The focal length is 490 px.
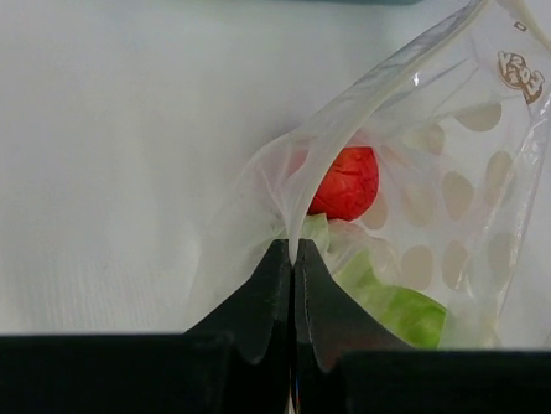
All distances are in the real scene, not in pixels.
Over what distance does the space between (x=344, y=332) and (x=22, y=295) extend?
25.7 cm

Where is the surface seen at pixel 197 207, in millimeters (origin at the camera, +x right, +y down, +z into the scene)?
(-53, 0, 330)

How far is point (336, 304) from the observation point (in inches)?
3.73

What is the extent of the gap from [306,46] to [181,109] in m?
0.12

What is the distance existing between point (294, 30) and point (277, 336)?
1.124 ft

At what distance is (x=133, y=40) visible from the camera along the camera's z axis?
32.8 cm

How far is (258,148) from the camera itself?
35.6 cm

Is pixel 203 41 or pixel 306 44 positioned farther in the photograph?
pixel 306 44

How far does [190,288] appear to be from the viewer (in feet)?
1.05

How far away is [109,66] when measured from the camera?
1.048 feet

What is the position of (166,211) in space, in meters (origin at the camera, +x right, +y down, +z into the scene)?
(-0.072, 0.003, 0.322)

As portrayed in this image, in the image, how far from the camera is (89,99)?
311 millimetres

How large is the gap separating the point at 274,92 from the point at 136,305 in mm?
182

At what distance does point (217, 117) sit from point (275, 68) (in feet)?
0.21

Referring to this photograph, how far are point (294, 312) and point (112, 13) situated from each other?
0.30 metres

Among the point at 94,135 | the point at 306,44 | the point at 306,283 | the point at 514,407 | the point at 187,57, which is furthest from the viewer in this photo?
the point at 306,44

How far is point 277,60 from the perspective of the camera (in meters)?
0.37

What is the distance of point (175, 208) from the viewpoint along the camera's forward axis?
32.4 cm

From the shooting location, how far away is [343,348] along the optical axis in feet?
0.24

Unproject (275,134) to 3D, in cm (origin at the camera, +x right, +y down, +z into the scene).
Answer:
(0.0, -5.5, 36.3)

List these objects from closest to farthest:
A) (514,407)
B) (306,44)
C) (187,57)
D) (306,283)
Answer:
(514,407), (306,283), (187,57), (306,44)

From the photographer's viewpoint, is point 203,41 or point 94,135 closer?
point 94,135

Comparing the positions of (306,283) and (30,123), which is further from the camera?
(30,123)
